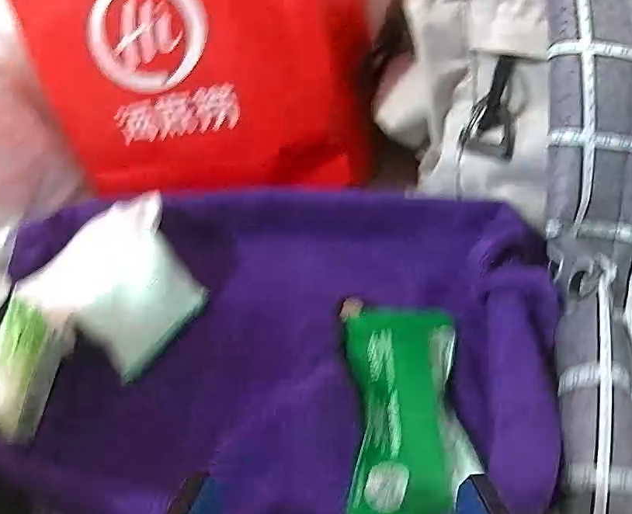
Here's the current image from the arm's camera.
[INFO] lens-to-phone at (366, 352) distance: Not found.
